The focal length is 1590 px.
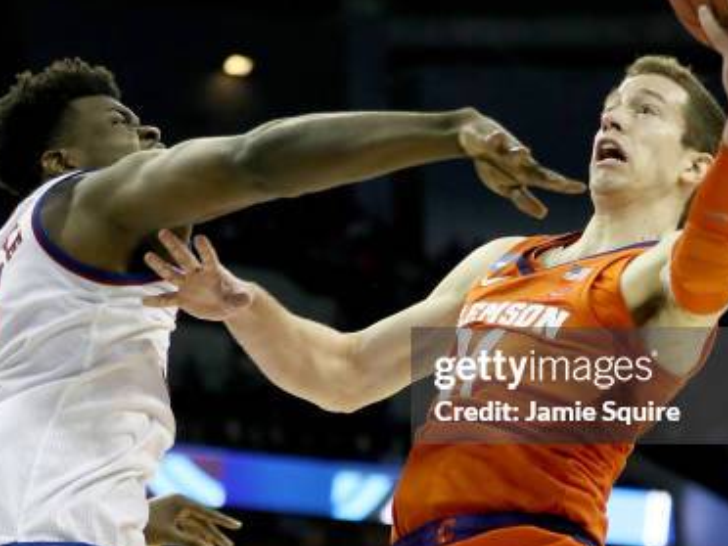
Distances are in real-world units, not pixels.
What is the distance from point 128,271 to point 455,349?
0.93 meters

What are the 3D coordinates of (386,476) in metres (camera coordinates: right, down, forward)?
(0.19, 1.69, 13.31)

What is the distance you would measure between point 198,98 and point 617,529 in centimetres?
738

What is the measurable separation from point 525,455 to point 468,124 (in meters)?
1.04

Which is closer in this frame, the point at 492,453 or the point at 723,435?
the point at 492,453

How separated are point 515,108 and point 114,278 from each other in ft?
49.3

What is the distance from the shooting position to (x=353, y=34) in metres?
18.2

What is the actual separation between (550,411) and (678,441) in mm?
11261

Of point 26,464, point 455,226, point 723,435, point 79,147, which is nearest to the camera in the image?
point 26,464

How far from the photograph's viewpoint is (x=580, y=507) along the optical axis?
3610 mm

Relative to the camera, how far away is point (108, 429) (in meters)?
3.36

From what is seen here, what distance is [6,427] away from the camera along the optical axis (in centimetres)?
332

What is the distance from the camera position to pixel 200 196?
3174 millimetres

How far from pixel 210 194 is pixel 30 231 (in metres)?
0.54

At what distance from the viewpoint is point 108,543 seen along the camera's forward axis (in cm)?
328

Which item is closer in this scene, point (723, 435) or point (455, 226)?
point (723, 435)

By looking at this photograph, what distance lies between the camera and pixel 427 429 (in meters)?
3.83

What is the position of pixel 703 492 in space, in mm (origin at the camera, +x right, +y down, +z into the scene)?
(2878, 1859, 13676)

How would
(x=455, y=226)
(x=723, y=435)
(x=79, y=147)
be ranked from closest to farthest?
(x=79, y=147) → (x=723, y=435) → (x=455, y=226)

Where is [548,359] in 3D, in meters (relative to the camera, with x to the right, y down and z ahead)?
(0.42, 0.20, 3.67)

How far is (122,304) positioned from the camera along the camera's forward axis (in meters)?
3.44

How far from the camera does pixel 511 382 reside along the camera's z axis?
368cm

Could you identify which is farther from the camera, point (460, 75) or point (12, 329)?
point (460, 75)
